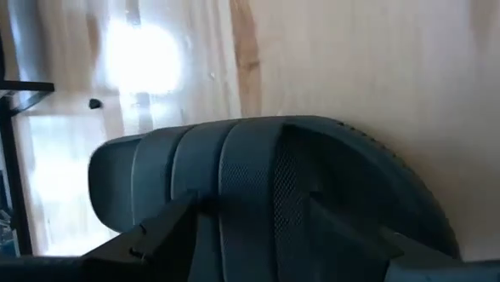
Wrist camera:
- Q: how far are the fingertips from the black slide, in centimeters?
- 1.9 centimetres
